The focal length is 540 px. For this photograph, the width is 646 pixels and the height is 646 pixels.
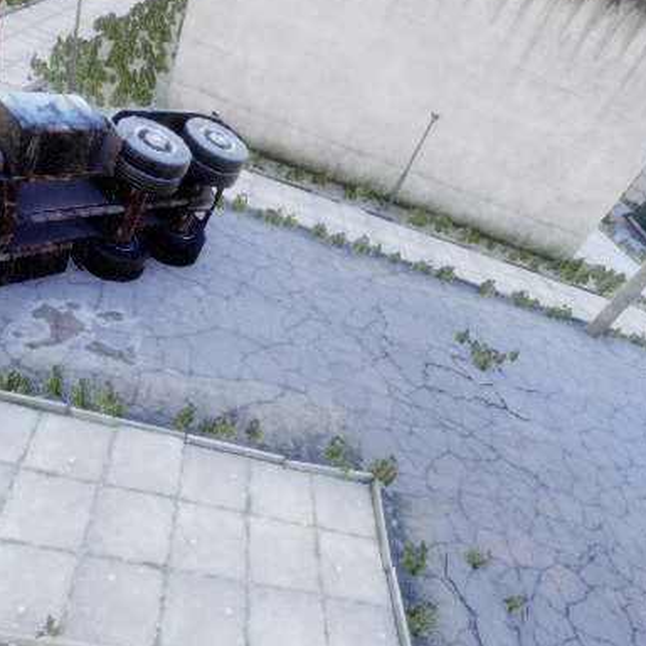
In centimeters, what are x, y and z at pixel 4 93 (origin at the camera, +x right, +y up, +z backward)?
(-431, 307, -717)

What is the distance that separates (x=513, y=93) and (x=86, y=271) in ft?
50.5

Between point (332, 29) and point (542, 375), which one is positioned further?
point (332, 29)

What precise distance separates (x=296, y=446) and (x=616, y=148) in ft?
58.5

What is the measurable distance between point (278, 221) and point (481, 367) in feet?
21.4

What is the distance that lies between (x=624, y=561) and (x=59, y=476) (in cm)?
945

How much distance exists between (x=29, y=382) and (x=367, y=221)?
43.2 feet

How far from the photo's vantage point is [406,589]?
716 centimetres

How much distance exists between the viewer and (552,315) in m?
17.7

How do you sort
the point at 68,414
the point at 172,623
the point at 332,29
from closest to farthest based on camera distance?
the point at 172,623 → the point at 68,414 → the point at 332,29

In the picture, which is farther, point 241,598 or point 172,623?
point 241,598

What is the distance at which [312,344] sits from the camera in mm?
11100

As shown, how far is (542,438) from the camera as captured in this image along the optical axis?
11.8 meters

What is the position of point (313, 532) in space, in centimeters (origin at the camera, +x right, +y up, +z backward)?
(-14, -294, -727)

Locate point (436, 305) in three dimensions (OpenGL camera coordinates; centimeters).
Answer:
(300, 39, -1517)

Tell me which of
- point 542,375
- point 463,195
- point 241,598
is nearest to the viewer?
point 241,598

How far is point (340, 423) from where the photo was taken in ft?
31.0

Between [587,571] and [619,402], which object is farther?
[619,402]

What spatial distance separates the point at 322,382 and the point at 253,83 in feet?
39.1

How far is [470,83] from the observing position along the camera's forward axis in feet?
61.7

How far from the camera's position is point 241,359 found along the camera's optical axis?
972cm

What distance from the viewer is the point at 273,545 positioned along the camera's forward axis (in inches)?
268

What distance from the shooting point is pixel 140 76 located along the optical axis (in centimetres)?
2111
